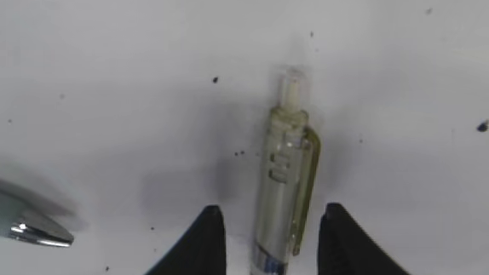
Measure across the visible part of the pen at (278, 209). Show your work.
Real size ~ 1.6 cm
Opposite edges: (256, 207), (307, 213)
Size in the image = sqrt((307 - 256)**2 + (213 - 207)**2) = 51 px
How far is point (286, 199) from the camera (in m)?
0.12
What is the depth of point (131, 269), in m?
0.14
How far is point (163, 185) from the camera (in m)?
0.13
